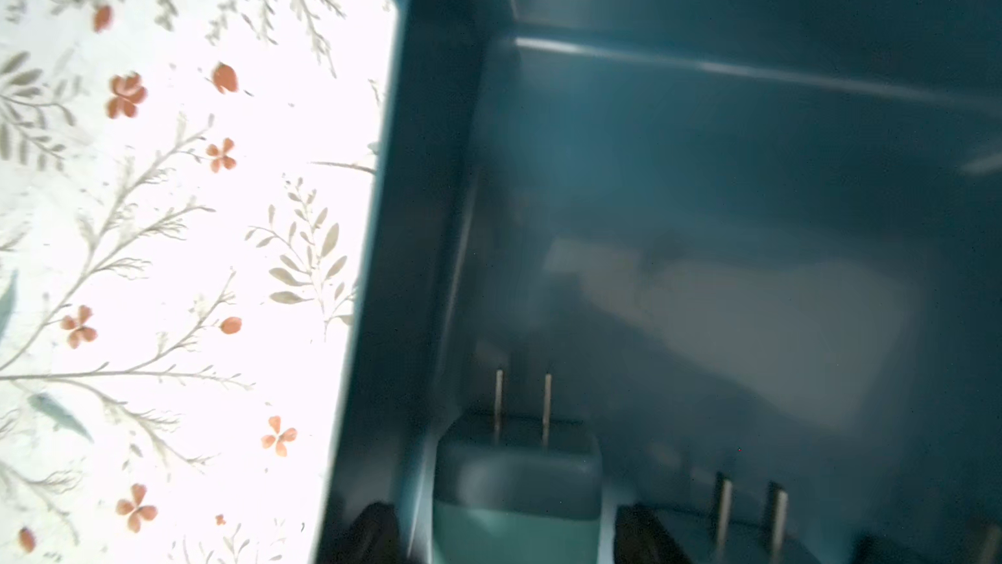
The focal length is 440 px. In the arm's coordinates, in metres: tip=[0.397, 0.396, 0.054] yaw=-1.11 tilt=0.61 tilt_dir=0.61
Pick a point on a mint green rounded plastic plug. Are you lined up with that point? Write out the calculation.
Mint green rounded plastic plug: pixel (513, 555)
Where the gripper would land, going straight down: (517, 522)
Offset right in the picture ≈ 0.000 m
Offset up in the picture ≈ -0.007 m
Picture right, in the arm's axes = (cos(yaw), sin(yaw)) = (cos(-1.11), sin(-1.11)) = (0.445, -0.896)
Picture up, in the arm's axes = (-sin(yaw), cos(yaw)) = (0.896, 0.445)
Move = offset right × picture right + offset up × picture up = 0.000 × (0.445, -0.896) + (-0.007) × (0.896, 0.445) = (-0.006, -0.003) m
Target = tip + move = (0.397, 0.396) + (-0.006, -0.003) = (0.391, 0.393) m
Length of the move = √((-0.006)² + (-0.003)²) = 0.007 m
Lined up (within 0.02 m)? 0.007 < 0.02, so yes
